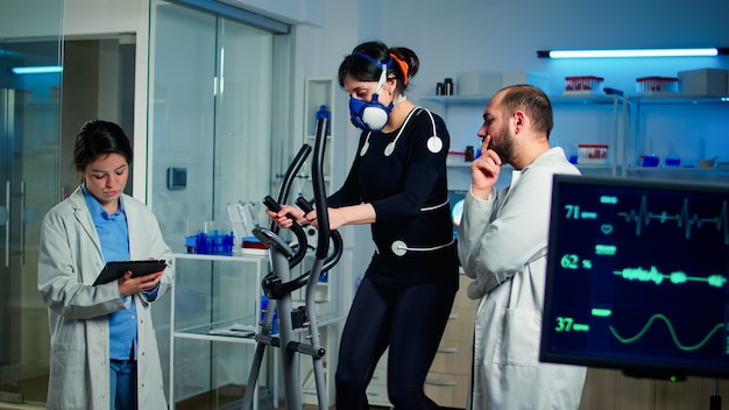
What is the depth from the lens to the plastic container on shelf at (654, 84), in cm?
520.7
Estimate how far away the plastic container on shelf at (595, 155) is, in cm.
533.2
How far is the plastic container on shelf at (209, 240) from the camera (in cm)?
466.8
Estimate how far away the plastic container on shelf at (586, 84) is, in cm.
531.6
